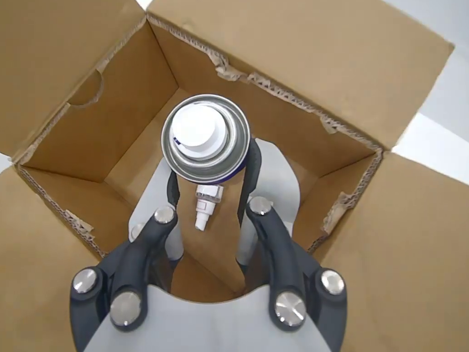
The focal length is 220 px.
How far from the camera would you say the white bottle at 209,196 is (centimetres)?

I'd say 31.8 cm.

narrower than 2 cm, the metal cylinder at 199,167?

Nope

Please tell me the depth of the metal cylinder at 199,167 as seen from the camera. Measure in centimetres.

It's 10.0 cm away.

